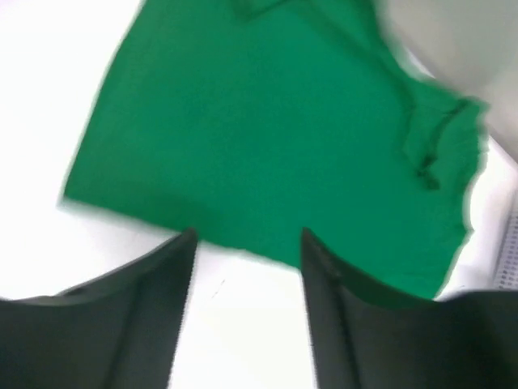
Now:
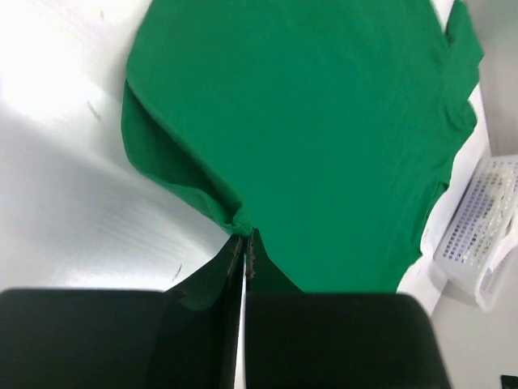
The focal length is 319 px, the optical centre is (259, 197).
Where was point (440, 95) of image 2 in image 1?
[423, 157]
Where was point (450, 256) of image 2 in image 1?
hidden
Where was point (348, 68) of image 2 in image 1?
[293, 182]
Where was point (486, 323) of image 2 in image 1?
out of view
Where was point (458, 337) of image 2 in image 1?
out of view
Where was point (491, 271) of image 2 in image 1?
out of view
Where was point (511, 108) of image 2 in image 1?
out of view
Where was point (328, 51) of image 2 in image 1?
[264, 178]
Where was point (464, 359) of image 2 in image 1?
out of view
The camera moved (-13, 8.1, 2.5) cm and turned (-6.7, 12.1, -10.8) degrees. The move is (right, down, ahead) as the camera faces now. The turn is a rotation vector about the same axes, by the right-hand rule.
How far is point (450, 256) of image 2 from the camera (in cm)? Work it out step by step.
Match in image 1: hidden, so can't triangulate
Depth by eye ≈ 68.8 cm
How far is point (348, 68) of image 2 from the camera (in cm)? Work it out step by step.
Match in image 1: (293, 182)
Lens distortion: small
Without the rotation = (293, 182) rotated by (6.7, -12.1, 10.8) degrees = (232, 145)
Disparity in x = 232 − 348 = -116 px
Pixels from centre = 232 − 259 = -27 px
Depth = (focal length × move right − pixels from centre × move ahead) / disparity = (319 × (-13) − (-27) × 2.5) / (-116) = (-4147 − (-67.5)) / (-116) = -4079.5 / (-116) = 35.2 cm
